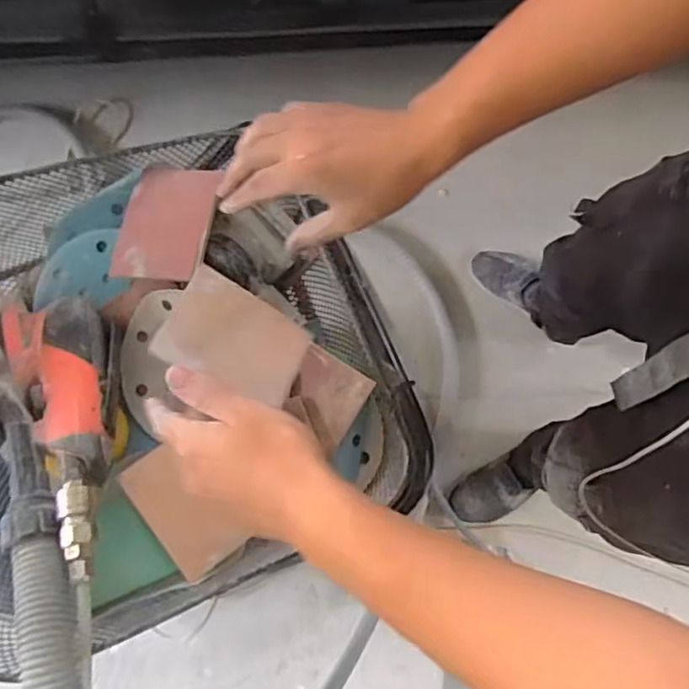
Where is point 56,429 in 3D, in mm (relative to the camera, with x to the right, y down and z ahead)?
(-207, 61, 464)

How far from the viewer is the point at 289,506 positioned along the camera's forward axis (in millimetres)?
358

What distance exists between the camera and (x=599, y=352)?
1303 mm

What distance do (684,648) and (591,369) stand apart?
107.6 cm

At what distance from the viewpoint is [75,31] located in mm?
1074

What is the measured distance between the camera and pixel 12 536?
43.0 centimetres

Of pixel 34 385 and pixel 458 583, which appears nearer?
pixel 458 583

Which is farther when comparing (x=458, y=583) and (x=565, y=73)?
(x=565, y=73)

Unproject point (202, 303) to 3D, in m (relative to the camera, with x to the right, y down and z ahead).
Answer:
(-0.104, -0.030, 0.472)

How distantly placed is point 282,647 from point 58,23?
1166mm

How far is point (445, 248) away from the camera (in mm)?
1366

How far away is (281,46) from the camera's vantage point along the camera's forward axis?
1.141 meters

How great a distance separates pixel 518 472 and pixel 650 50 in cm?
92.2

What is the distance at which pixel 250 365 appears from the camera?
1.580 feet

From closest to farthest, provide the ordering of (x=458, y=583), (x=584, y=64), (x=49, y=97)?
(x=458, y=583), (x=584, y=64), (x=49, y=97)

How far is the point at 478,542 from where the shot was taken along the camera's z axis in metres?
1.223

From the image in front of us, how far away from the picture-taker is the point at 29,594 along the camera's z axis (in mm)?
420

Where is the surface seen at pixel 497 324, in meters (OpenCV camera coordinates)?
(0.321, -0.042, 1.348)

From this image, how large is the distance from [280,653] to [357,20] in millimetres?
1147

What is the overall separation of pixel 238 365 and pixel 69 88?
1.228 meters

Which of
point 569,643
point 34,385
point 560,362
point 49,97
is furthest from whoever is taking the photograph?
point 49,97

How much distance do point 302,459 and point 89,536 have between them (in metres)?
0.172

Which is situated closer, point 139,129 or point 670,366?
point 670,366
